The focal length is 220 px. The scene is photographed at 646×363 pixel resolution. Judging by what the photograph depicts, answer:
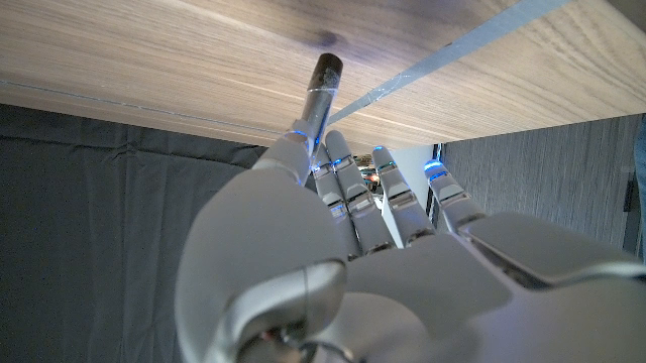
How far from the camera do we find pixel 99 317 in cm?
75.0

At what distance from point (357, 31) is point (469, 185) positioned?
174.5cm

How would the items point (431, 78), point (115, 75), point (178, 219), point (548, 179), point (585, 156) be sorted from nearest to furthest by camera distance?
point (431, 78) → point (115, 75) → point (178, 219) → point (585, 156) → point (548, 179)

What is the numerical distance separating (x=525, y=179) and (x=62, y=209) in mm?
2034

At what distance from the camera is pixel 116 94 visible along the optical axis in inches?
13.81

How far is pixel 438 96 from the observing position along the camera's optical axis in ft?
0.74

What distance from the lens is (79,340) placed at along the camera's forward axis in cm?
74.3

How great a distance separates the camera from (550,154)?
1.18m

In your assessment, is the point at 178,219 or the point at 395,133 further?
the point at 178,219

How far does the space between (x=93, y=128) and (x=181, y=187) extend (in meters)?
0.27

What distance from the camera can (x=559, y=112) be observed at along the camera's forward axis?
0.23 meters

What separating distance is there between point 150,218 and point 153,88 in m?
0.61

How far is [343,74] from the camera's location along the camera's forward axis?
0.21m

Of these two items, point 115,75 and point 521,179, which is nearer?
point 115,75

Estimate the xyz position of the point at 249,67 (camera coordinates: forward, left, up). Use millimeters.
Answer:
(213, 71, 110)

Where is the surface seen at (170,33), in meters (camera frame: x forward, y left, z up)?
(0.175, 0.121, 0.115)

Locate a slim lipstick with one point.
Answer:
[321,89]

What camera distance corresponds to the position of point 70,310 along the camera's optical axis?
0.72 meters
